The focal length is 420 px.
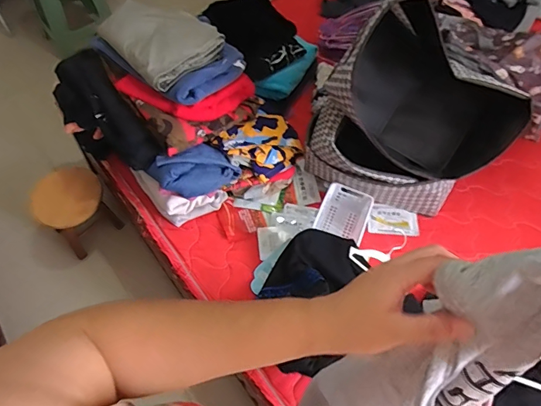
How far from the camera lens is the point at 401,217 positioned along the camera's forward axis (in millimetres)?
1237

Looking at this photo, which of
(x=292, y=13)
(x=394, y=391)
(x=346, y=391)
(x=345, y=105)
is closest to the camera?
(x=394, y=391)

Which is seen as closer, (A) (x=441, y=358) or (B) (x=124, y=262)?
(A) (x=441, y=358)

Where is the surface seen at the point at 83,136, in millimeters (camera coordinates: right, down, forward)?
(-587, -208, 1259)

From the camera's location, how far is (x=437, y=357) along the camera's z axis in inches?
14.81

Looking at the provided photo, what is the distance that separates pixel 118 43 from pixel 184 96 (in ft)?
0.841

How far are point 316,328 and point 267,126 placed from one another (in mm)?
928

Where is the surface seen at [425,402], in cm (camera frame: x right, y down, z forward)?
(13.9, 18.1, 40.3)

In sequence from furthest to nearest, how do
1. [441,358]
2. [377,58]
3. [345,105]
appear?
[377,58] > [345,105] > [441,358]

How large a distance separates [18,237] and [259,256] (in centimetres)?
112.6

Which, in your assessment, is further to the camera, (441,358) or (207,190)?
(207,190)

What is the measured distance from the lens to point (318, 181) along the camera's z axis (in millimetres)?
1302

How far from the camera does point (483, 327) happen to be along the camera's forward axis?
13.16 inches

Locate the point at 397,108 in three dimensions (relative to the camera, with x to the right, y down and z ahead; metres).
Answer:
(0.330, -0.250, 1.148)

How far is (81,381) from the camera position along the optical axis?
317mm

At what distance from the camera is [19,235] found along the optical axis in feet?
5.447

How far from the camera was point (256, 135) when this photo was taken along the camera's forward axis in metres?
1.193

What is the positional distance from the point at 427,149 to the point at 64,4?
1922 mm

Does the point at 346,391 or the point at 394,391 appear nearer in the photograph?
the point at 394,391

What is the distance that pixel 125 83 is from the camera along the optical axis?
1.120 meters

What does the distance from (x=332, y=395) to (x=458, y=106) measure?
85.7 cm

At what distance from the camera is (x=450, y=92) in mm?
1139

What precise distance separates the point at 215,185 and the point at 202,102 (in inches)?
9.00
